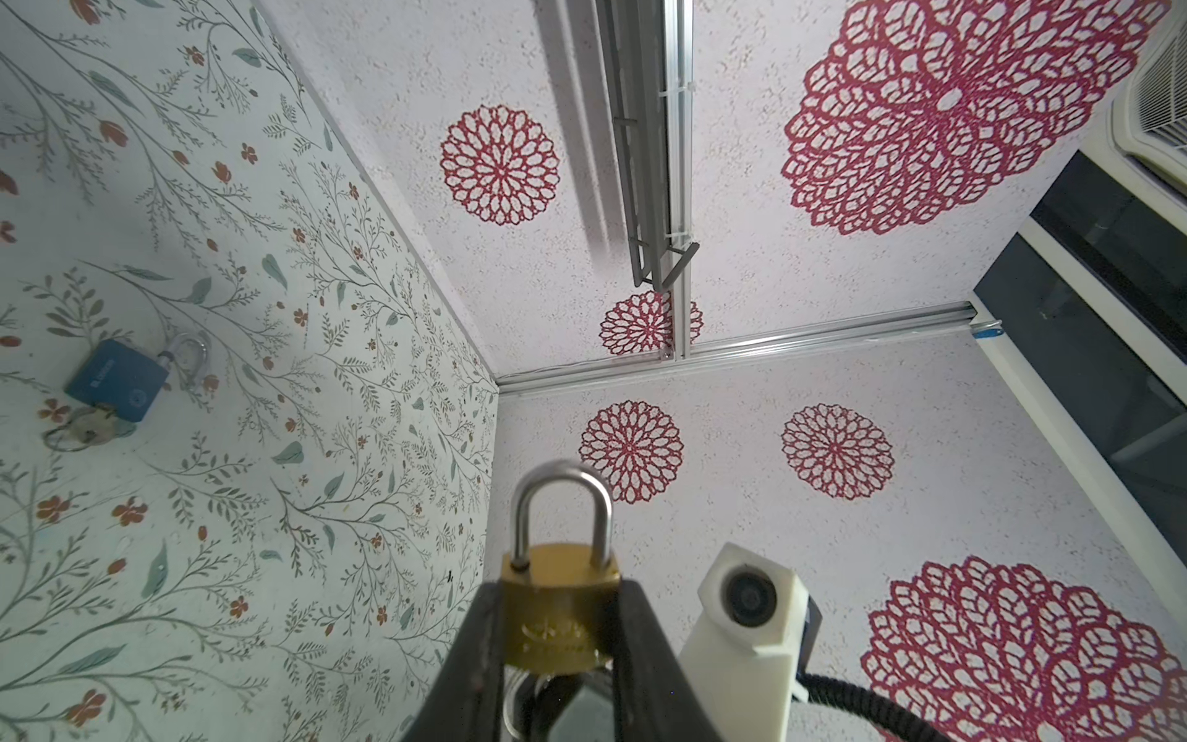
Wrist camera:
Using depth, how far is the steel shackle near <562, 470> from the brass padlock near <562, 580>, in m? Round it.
0.02 metres
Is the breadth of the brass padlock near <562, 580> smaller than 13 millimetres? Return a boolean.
False
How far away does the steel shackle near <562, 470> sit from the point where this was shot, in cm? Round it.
8 centimetres
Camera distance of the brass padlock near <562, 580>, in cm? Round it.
8 centimetres
